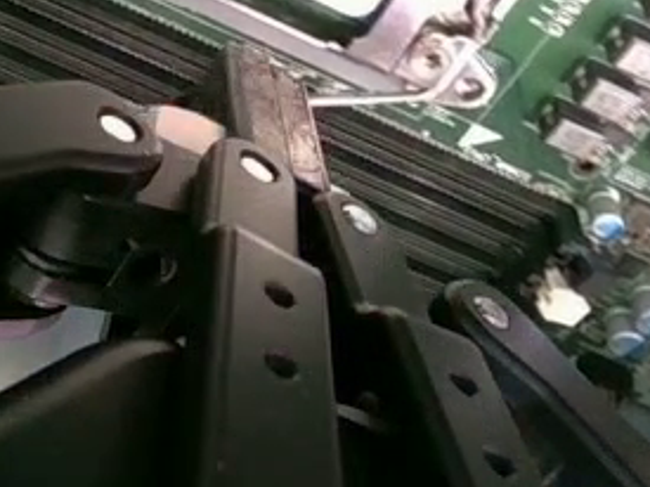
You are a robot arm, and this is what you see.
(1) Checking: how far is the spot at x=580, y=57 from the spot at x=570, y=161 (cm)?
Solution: 2.6 cm
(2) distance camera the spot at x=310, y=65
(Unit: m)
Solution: 0.192 m
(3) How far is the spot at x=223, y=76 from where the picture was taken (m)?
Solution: 0.149 m
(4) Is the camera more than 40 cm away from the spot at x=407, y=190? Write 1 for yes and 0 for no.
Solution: 0
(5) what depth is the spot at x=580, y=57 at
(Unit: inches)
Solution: 7.5 in
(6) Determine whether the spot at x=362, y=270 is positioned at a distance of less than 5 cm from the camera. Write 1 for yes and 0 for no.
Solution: 0
